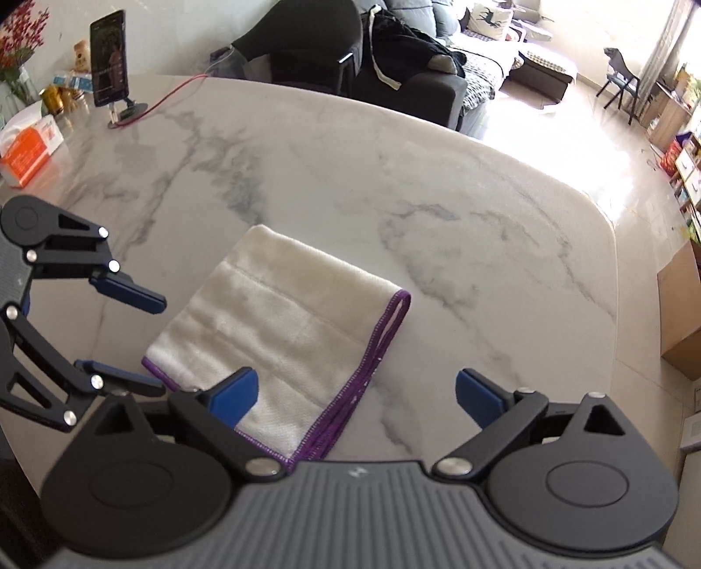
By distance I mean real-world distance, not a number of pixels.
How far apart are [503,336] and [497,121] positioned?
6.608 feet

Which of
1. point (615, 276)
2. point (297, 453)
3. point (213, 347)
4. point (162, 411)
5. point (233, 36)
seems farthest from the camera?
point (233, 36)

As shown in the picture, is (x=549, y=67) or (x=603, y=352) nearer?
(x=603, y=352)

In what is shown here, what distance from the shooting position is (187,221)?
0.259 meters

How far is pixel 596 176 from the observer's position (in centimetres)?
156.7

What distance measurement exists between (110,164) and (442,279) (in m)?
0.429

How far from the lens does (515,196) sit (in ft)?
0.968

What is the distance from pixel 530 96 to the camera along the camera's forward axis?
2029 mm

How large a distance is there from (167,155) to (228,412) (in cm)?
35.0

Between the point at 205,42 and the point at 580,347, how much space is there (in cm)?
127.1

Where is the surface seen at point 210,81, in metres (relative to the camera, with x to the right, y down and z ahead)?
(-0.261, -0.365, 0.434)

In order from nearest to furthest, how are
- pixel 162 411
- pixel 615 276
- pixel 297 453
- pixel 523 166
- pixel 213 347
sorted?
pixel 162 411 → pixel 297 453 → pixel 213 347 → pixel 615 276 → pixel 523 166

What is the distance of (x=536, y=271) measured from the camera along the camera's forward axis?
248 mm

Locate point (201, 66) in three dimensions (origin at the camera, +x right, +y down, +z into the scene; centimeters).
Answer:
(-52.1, -73.6, 77.7)

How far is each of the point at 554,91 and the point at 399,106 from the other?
2.105 m

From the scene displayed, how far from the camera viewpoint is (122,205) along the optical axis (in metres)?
0.270

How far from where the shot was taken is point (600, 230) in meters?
0.283

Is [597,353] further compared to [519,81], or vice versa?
[519,81]

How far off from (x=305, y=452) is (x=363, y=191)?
0.714ft

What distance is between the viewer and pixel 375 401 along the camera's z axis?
0.632ft

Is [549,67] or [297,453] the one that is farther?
[549,67]

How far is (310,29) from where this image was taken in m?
0.776

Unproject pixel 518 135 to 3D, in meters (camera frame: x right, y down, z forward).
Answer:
(0.965, -0.963, 1.671)
